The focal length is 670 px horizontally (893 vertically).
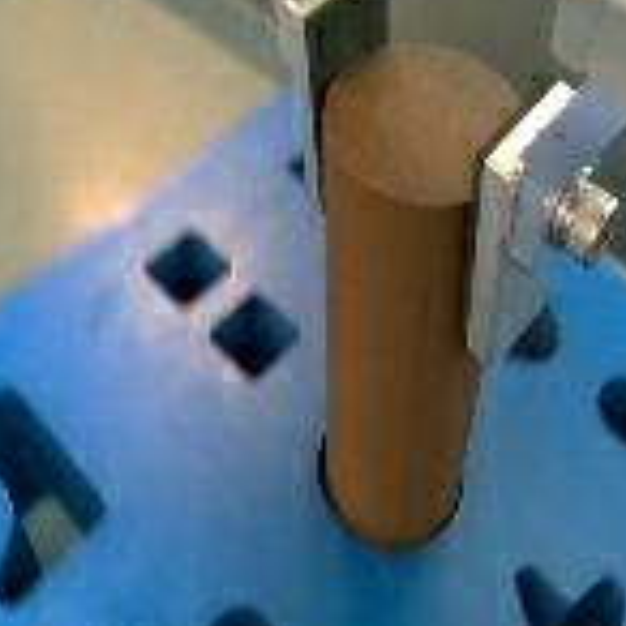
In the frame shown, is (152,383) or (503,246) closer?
(503,246)

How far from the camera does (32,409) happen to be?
20.6 cm

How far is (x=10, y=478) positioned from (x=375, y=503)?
0.132 m

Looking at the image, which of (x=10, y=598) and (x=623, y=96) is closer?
(x=623, y=96)

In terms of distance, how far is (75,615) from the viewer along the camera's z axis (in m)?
0.173

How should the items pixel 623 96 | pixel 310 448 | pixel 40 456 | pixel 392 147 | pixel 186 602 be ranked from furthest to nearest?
pixel 40 456 > pixel 310 448 > pixel 186 602 > pixel 392 147 > pixel 623 96

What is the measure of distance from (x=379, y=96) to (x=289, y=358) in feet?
0.329

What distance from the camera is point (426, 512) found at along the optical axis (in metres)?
0.173

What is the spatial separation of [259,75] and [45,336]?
0.211 m

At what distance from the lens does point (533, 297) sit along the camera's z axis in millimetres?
129

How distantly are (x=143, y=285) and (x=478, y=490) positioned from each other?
0.400ft

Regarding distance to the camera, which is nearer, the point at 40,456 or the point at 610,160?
the point at 40,456

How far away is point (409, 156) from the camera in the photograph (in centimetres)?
12.2

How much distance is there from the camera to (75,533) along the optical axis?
23.7cm

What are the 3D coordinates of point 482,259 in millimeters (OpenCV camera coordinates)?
(30, -7, 117)

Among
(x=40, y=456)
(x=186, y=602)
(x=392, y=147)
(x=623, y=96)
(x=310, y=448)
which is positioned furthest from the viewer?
(x=40, y=456)

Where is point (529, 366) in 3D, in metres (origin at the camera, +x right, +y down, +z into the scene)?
(0.074, 0.014, 0.221)

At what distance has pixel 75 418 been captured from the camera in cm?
20.5

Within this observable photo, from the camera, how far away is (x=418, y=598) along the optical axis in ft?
0.581

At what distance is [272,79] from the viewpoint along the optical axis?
392 millimetres

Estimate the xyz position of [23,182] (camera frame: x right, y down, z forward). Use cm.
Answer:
(-13.6, -4.6, 33.6)

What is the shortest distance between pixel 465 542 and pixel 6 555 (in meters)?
0.126

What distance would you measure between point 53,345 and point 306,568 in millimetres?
98
